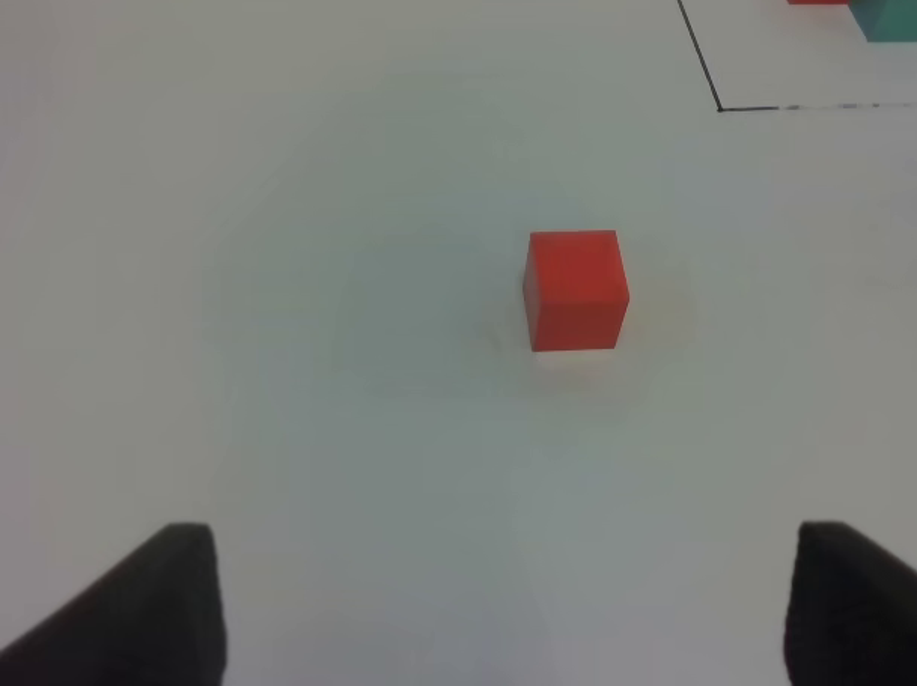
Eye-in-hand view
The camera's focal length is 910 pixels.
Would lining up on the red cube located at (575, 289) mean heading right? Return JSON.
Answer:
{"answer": true}
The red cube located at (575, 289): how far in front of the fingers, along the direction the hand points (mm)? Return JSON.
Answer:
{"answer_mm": 261}
